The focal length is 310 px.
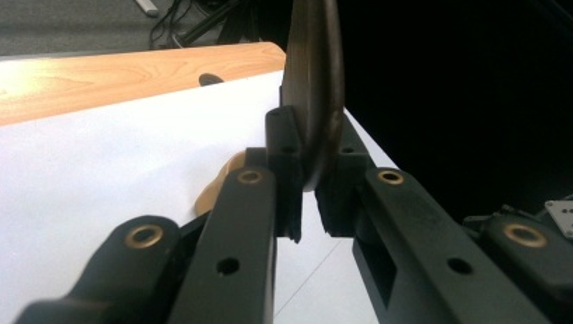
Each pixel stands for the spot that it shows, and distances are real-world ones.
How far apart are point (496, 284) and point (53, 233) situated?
1.012ft

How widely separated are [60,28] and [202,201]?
1.29m

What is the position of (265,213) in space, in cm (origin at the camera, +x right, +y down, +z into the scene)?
(-0.5, 1.2, 6.8)

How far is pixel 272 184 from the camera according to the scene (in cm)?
8.0

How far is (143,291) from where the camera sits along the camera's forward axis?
50mm

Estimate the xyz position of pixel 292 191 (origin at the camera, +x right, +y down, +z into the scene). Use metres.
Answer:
(0.002, 0.009, 0.088)

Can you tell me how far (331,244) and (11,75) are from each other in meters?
0.42

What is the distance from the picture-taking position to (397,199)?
0.238 ft

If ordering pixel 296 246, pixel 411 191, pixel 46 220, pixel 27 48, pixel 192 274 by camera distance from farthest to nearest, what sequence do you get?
pixel 27 48 → pixel 296 246 → pixel 46 220 → pixel 411 191 → pixel 192 274

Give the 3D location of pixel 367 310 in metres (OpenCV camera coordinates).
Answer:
(0.101, 0.186, 0.379)

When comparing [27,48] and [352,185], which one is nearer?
[352,185]

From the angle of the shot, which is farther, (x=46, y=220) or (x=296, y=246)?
(x=296, y=246)

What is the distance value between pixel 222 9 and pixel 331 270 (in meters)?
1.35

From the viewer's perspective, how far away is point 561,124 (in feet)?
3.09

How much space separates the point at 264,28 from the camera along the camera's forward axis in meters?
1.39

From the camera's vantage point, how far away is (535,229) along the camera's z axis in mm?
64

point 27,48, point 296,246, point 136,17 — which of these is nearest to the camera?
point 296,246

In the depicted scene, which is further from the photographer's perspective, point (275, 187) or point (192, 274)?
point (275, 187)

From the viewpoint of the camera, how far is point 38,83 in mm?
338

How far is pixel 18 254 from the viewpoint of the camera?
9.15 inches

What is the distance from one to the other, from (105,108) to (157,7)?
4.823ft

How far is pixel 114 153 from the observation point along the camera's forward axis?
1.048ft

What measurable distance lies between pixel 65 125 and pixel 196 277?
338 millimetres
